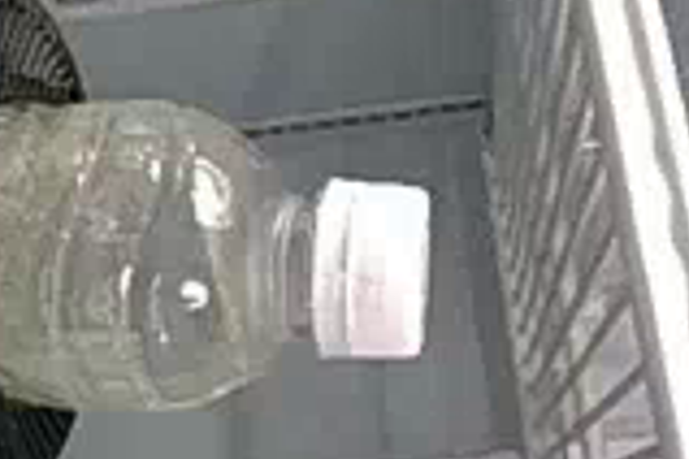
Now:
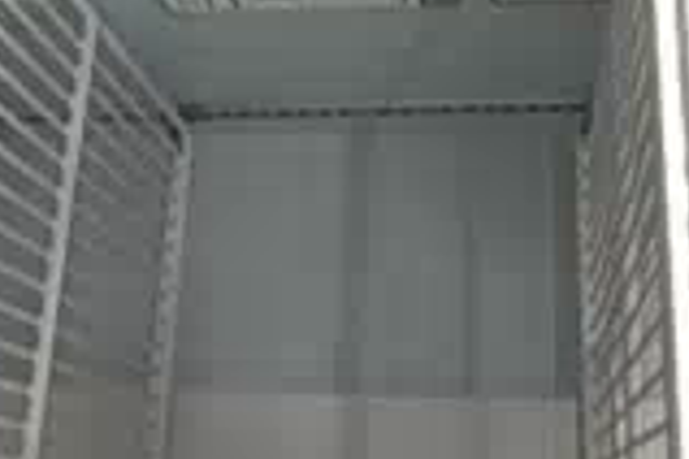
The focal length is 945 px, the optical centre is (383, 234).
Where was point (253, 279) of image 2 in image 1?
hidden
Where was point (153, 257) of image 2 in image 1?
out of view
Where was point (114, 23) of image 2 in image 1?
out of view
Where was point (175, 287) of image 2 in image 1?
hidden
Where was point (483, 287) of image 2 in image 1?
hidden
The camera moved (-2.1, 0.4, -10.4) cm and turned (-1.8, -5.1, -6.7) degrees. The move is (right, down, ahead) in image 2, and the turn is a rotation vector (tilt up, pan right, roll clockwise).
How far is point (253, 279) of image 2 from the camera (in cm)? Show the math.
In image 1: hidden, so can't triangulate
Depth: about 64.8 cm
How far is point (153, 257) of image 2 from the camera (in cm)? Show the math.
In image 1: out of view, so can't triangulate
Depth: about 62.8 cm
